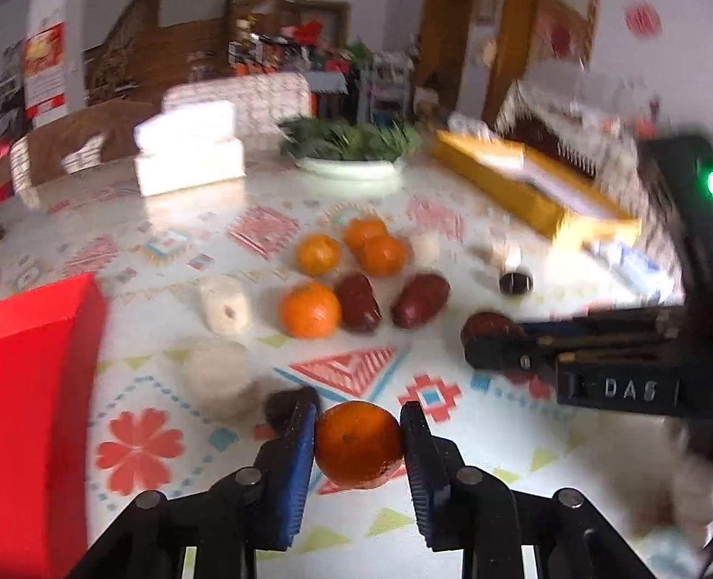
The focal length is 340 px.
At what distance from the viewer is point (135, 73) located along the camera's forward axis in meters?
2.534

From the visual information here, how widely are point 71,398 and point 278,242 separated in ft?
0.688

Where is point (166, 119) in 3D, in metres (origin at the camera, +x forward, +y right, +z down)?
(0.353, -0.245, -0.229)

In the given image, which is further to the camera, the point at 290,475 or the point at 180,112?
the point at 180,112

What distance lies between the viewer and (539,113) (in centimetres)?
139.9

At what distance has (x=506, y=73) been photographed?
2214 millimetres

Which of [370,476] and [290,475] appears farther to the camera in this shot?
[370,476]

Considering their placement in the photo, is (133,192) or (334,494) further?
(133,192)

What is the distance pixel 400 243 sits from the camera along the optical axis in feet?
0.833

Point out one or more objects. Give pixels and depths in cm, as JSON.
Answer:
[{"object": "tangerine", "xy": [359, 443], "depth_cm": 10.0}]

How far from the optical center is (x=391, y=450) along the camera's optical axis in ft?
0.330

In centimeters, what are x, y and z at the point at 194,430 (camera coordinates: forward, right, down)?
(14.9, -8.4, 7.1)

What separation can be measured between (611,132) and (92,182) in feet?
5.963

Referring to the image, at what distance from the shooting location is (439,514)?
0.210 feet

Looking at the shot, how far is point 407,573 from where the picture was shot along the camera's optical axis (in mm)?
104

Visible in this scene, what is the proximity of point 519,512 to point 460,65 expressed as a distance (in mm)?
3636

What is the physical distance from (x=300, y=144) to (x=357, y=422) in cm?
42.6

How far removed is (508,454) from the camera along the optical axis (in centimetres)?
15.1
